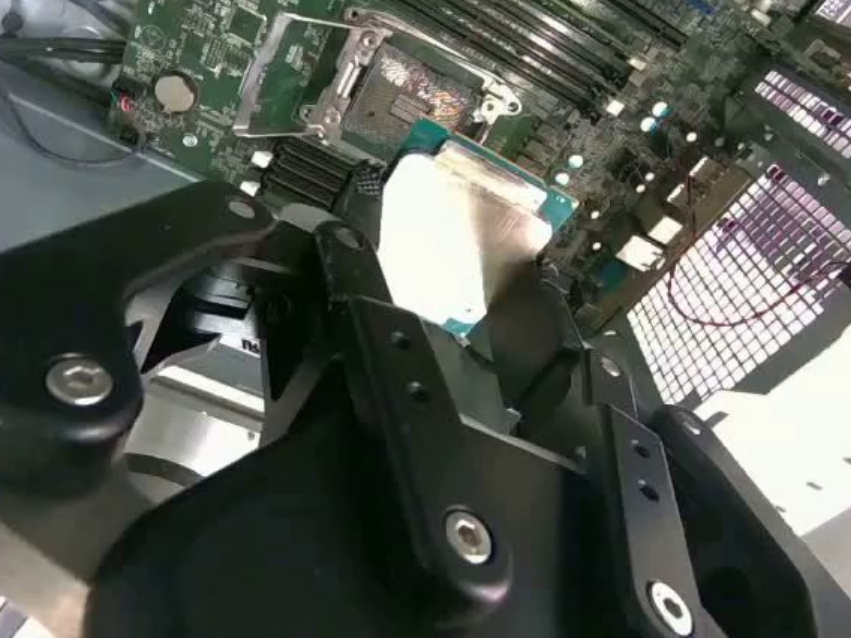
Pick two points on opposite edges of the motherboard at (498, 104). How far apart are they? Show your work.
Actual span ≈ 32.0 cm
Edges: (113, 104), (731, 104)
Span in the image = 731 - 113 = 618 px
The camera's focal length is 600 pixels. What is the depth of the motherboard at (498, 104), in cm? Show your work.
Distance from the camera = focal length × actual span / span in the image = 600 × 32.0 / 618 = 31.1 cm
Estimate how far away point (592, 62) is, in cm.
29.8
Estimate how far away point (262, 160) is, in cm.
31.7
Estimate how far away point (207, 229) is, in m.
0.094
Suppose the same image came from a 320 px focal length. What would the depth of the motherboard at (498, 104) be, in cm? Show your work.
Distance from the camera = focal length × actual span / span in the image = 320 × 32.0 / 618 = 16.6 cm
